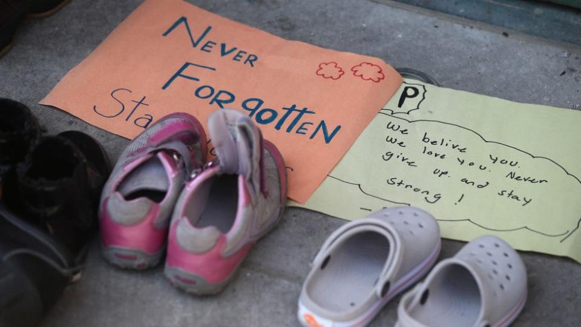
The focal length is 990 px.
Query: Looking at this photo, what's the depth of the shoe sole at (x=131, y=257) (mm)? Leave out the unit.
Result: 951
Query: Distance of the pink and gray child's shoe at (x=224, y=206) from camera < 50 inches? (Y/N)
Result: Y
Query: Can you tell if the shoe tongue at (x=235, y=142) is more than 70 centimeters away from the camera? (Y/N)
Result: Y
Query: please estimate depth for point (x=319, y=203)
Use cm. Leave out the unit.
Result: 105.4
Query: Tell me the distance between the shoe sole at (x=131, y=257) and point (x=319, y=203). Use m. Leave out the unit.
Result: 0.216
